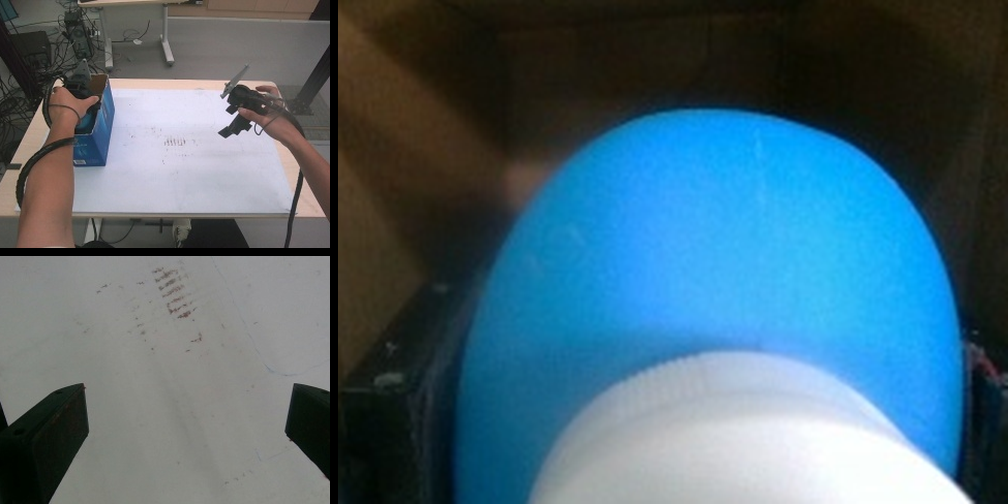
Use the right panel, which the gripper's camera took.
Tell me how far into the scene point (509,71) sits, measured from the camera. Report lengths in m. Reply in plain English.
Judging by eye, point (509,71) is 0.214 meters from the camera.
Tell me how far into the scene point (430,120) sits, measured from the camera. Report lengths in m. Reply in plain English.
Judging by eye, point (430,120) is 0.134 meters from the camera.
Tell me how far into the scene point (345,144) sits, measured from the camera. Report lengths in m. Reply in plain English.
Judging by eye, point (345,144) is 0.093 meters from the camera.
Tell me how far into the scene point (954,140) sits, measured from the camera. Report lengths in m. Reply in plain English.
Judging by eye, point (954,140) is 0.102 meters from the camera.
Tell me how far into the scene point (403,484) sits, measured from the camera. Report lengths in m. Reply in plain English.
Judging by eye, point (403,484) is 0.064 meters from the camera.
